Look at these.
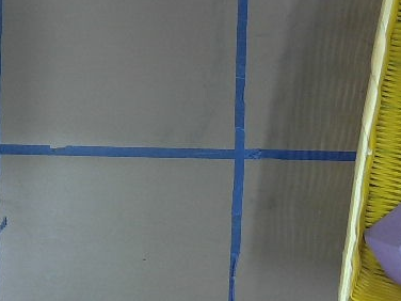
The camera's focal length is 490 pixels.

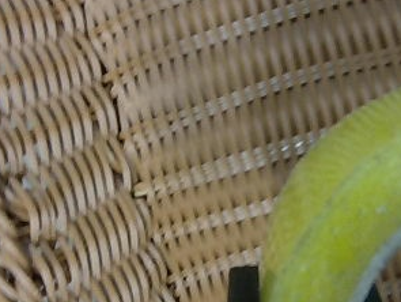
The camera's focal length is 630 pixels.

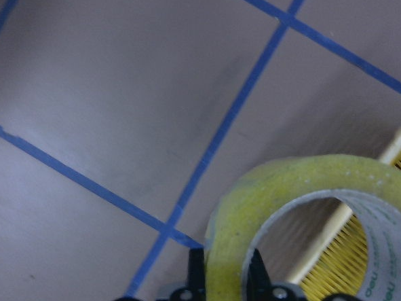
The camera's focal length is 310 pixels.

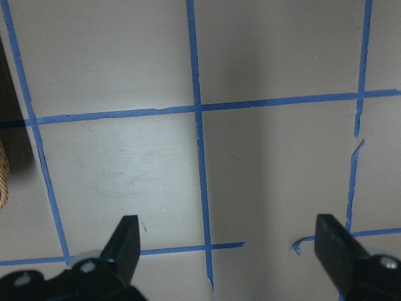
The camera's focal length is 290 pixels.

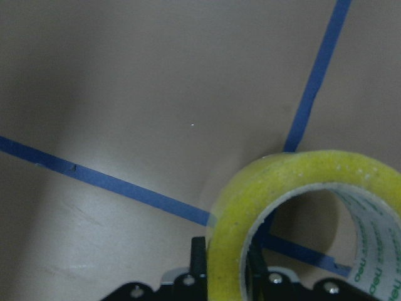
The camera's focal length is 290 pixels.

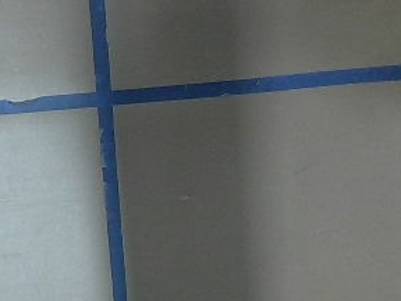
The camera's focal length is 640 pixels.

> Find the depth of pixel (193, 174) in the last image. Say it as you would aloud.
Forty-four centimetres
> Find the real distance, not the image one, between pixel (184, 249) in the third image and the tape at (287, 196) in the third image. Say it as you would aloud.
Twenty centimetres
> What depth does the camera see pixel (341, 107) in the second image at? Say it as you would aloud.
Twenty-two centimetres
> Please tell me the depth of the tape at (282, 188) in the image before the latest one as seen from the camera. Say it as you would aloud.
Fourteen centimetres
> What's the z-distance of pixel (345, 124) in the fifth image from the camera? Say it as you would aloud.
Twenty centimetres
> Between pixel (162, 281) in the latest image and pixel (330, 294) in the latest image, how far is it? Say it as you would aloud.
Twelve centimetres
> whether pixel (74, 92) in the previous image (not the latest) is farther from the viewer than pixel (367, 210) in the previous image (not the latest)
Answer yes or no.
Yes
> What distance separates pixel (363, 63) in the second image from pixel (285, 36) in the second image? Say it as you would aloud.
Three centimetres
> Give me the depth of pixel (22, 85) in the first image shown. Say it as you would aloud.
Forty-eight centimetres
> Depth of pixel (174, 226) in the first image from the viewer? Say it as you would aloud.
Fifty centimetres
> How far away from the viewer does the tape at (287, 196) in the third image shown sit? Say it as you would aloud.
Fourteen centimetres
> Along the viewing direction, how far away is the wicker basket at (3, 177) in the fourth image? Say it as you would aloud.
Thirty-eight centimetres
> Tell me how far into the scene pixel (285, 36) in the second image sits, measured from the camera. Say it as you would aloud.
Twenty-three centimetres
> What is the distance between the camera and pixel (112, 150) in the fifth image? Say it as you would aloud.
Twenty centimetres
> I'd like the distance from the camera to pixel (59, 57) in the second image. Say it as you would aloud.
Twenty-two centimetres
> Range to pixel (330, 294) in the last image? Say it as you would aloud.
Forty-seven centimetres
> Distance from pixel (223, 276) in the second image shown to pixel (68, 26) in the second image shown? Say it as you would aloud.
Eleven centimetres
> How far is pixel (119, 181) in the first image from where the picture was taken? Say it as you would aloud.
Forty-nine centimetres
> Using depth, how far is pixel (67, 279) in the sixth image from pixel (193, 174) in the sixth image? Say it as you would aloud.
Eleven centimetres
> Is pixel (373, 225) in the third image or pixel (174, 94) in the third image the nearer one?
Pixel (373, 225) in the third image
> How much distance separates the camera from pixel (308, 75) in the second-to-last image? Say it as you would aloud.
Twenty centimetres
